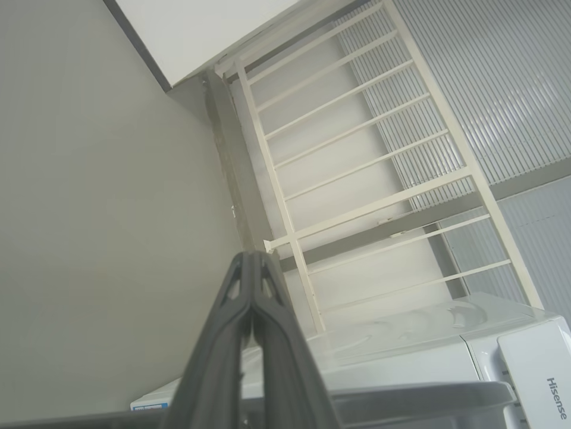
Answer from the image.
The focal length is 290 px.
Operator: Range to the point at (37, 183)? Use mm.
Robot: 600 millimetres.
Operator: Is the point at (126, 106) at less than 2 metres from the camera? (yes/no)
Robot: Yes.
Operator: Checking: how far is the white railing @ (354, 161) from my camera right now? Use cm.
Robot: 128.3 centimetres.
